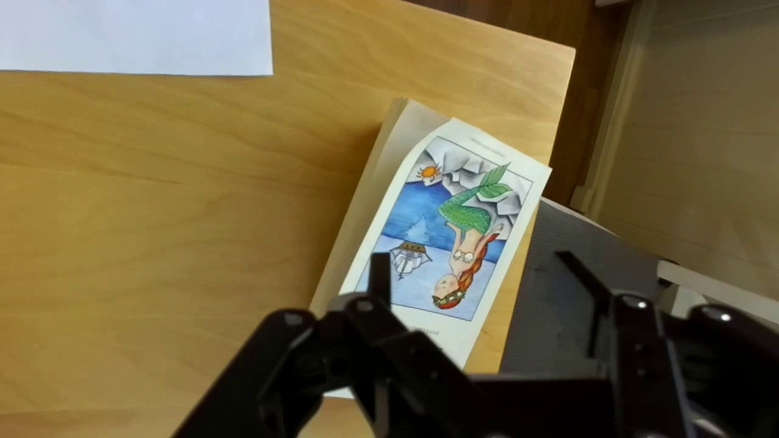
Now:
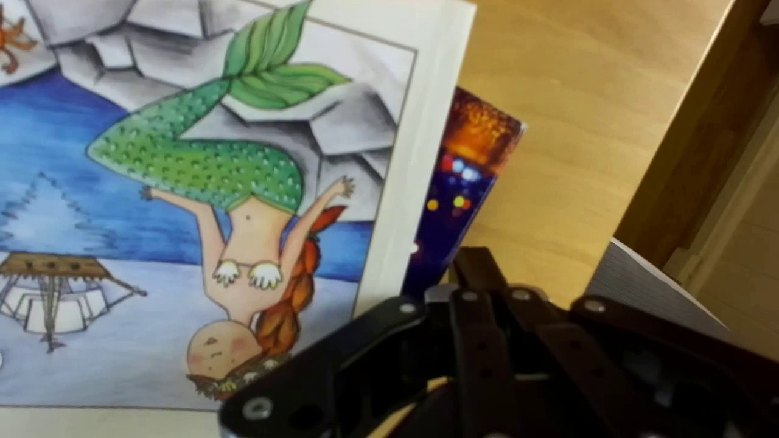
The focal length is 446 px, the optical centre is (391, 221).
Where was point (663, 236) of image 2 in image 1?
[565, 178]
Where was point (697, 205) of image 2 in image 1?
[583, 150]
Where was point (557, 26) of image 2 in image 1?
[499, 112]
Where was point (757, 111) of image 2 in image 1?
[608, 70]
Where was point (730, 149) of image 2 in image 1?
[596, 102]
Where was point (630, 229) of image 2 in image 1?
hidden
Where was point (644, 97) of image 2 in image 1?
[541, 134]
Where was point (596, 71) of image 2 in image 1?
[519, 127]
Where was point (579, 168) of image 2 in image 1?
hidden
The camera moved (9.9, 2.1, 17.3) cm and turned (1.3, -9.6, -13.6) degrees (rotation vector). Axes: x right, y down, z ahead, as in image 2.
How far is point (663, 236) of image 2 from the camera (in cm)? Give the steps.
Same point in image 1: (565, 178)
Lens distortion: small
With the camera's turn undone = (565, 178) rotated by (-1.3, 9.6, 13.6) degrees = (662, 240)
Parallax in y = 240 - 236 = 4 px, too small to triangulate
Estimated depth ≈ 107.5 cm
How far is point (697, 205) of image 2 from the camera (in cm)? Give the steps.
Same point in image 1: (583, 150)
Lens distortion: small
With the camera's turn undone = (583, 150) rotated by (-1.3, 9.6, 13.6) degrees = (690, 215)
Parallax in y = 215 - 205 = 10 px
Pixels from centre = 215 - 221 = -6 px
Depth = (focal length * move down - pixels from centre * move ahead) / parallax = (446 * 2.1 - (-6) * 17.3) / 10 = (936.6 - (-103.8)) / 10 = 1040.4 / 10 = 104.0 cm
